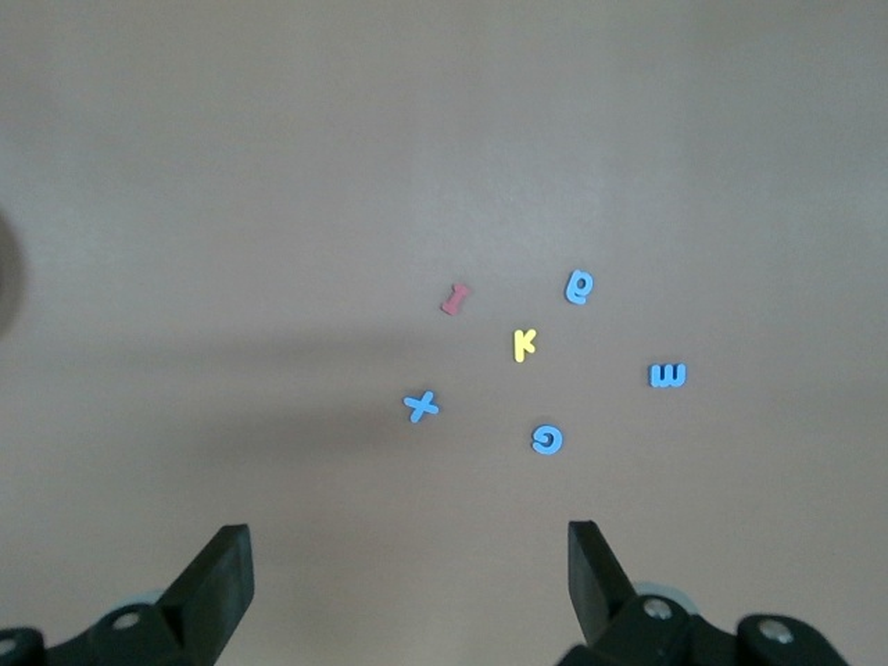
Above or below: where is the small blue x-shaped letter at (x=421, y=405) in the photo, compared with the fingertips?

Above.

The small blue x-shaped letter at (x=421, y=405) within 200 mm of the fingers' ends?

No.

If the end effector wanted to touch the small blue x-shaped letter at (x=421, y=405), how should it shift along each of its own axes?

13 mm to the left / 62 mm down / 401 mm forward.

